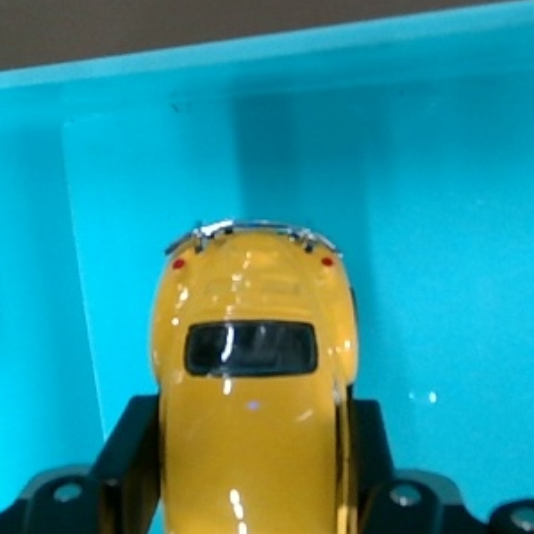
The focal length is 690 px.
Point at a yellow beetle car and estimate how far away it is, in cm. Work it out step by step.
Pixel: (254, 345)
Edge pixels: (159, 417), (347, 417)
Size in the image = 347 - 159 = 188 px
Actual size ≈ 4.0 cm
Distance = focal length * actual size / size in the image = 690 * 4.0 / 188 = 14.7 cm
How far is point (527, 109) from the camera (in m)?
0.215
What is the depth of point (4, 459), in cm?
26.2
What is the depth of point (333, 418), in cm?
14.5
